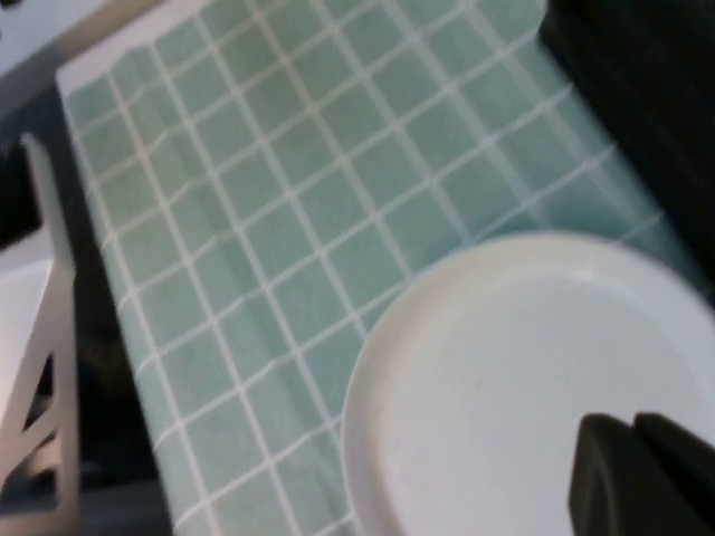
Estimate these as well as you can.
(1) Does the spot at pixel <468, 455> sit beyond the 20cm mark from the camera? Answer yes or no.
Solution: yes
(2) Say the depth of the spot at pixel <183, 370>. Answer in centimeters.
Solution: The spot at pixel <183, 370> sits about 42.5cm away.
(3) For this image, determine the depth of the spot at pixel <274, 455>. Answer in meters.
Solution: Depth: 0.389m.
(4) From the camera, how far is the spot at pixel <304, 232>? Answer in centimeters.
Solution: Roughly 43.9cm from the viewpoint.
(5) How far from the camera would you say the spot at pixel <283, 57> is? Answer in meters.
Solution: The spot at pixel <283, 57> sits about 0.498m away.
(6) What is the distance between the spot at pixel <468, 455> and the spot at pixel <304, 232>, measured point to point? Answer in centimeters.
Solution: Estimated: 17.4cm.
